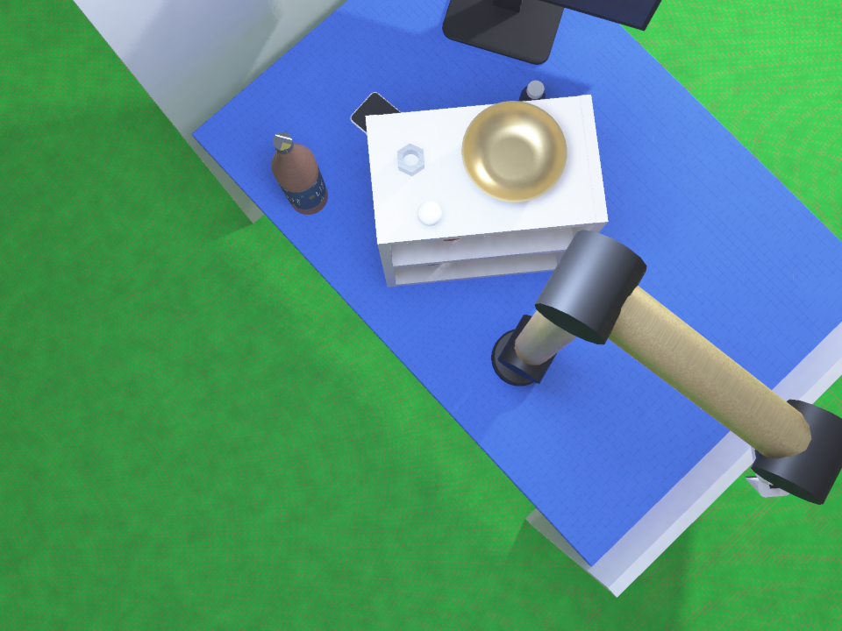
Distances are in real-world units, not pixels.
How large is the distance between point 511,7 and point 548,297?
3.284 feet

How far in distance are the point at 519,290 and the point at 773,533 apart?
1.341m

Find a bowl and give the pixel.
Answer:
[514, 152]

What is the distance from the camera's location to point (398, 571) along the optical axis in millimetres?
2353

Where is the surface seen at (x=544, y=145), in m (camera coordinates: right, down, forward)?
(0.181, -0.249, 1.209)

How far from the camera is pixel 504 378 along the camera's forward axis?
1501 mm

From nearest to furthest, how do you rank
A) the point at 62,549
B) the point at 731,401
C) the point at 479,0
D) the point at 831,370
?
the point at 731,401 < the point at 831,370 < the point at 479,0 < the point at 62,549

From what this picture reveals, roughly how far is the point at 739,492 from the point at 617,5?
4.966 ft

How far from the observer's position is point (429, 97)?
1.611m

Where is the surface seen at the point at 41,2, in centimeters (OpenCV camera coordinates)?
(-119.7, -98.9, 259.5)

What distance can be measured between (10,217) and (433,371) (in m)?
1.641

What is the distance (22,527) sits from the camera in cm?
237.0

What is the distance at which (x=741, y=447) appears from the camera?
1391 mm

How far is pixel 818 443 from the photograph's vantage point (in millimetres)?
871

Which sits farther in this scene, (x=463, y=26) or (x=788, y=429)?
(x=463, y=26)

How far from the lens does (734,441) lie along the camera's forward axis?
145.0 centimetres

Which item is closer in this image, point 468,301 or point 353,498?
point 468,301

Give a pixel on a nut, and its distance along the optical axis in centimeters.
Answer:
[407,152], 120.4 centimeters

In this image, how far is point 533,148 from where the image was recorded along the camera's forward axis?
1.214 meters
